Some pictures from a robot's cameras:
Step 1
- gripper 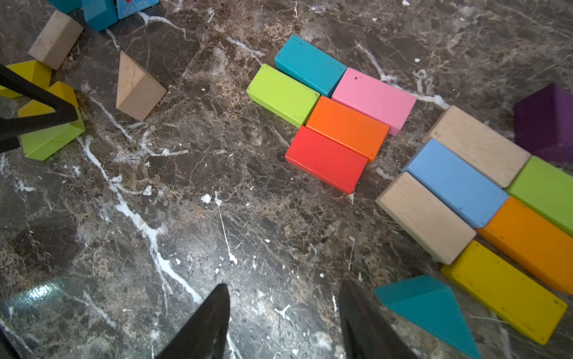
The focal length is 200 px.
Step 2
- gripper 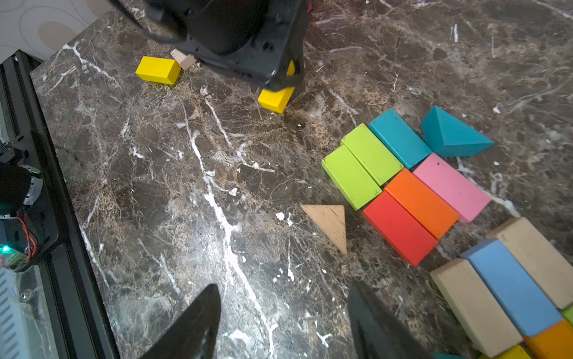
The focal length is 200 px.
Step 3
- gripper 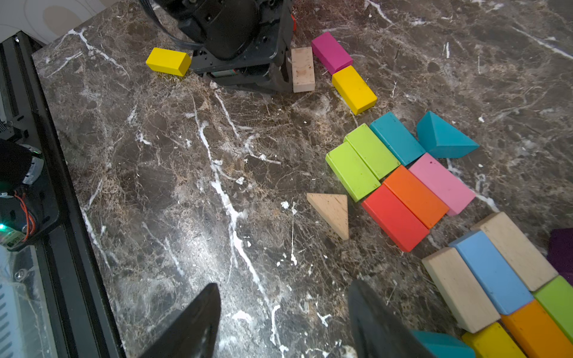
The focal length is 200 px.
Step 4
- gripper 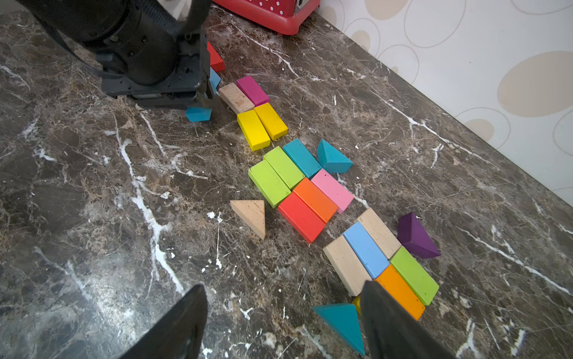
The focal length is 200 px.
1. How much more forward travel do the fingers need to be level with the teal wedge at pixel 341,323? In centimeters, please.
5.8 cm
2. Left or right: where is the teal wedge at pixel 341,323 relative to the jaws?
Right
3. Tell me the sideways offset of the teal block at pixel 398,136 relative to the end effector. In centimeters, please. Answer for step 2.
Right by 11.4 cm
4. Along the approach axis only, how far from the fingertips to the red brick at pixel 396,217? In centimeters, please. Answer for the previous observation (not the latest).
10.3 cm
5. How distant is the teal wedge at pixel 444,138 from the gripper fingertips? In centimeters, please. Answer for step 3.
21.6 cm
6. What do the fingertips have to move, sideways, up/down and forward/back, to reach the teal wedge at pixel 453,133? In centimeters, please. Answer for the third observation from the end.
Right by 15.2 cm / up by 4.0 cm / forward by 12.1 cm
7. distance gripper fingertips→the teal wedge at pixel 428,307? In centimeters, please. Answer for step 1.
9.2 cm
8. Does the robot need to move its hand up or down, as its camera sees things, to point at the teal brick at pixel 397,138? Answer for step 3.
Up
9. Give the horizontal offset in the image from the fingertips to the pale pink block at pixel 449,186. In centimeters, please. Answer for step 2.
Right by 15.1 cm
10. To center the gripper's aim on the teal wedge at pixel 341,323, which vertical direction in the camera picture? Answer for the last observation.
Down
